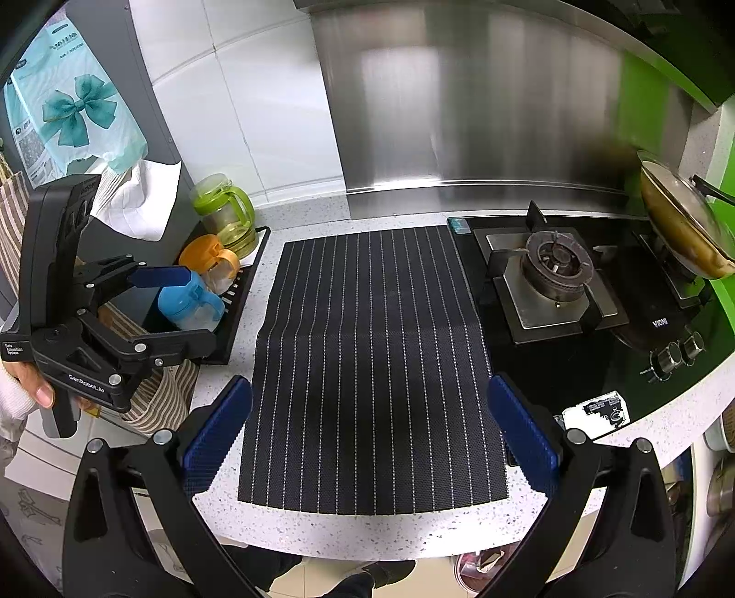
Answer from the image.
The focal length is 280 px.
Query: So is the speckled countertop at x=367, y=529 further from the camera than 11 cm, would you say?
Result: yes
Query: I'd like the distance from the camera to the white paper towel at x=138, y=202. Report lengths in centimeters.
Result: roughly 22.8 cm
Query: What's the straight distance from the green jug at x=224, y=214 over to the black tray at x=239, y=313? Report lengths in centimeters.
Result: roughly 18.0 cm
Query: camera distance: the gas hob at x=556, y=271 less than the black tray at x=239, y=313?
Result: yes
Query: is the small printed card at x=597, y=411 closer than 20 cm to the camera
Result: no
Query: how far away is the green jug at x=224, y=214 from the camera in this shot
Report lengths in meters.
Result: roughly 0.440 m
